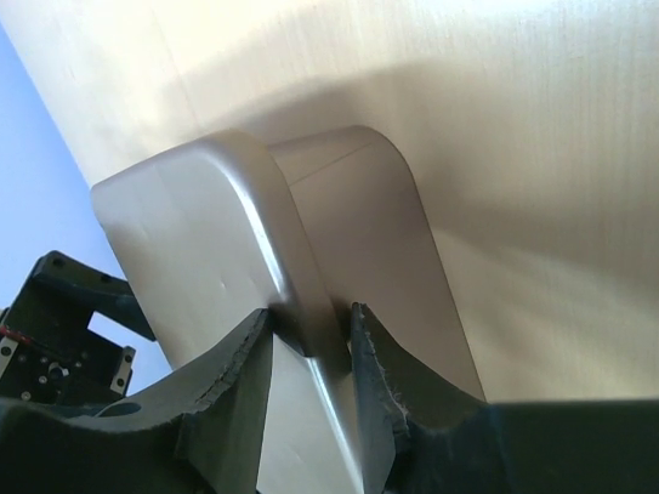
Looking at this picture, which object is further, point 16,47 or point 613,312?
point 16,47

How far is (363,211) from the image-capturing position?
151mm

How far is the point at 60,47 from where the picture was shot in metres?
0.449

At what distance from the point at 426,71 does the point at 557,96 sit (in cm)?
3.8

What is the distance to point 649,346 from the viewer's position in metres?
0.120

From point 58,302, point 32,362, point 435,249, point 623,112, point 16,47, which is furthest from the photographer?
point 16,47

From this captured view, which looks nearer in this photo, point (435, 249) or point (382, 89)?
point (382, 89)

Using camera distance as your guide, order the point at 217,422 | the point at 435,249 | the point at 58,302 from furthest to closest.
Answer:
the point at 58,302, the point at 435,249, the point at 217,422

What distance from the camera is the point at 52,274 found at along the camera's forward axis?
32.2 cm

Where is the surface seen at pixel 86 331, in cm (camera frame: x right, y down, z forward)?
(-17.3, 6.1, 33.9)

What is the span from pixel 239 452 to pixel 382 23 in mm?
117

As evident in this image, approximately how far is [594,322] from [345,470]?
0.306 feet

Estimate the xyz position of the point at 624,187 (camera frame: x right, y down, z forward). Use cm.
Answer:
(6.5, -1.3, 10.6)

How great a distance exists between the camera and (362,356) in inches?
4.36

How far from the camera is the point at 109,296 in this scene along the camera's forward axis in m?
0.335

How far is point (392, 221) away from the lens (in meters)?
0.159

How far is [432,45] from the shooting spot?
127 millimetres

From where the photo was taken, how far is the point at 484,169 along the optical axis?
0.135m

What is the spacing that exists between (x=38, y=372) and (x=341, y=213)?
26.5 centimetres

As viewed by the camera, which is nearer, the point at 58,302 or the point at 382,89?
the point at 382,89

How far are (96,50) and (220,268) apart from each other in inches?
11.61

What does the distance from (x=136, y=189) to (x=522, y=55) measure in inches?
5.56

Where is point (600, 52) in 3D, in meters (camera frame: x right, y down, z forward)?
(0.055, -0.039, 0.097)
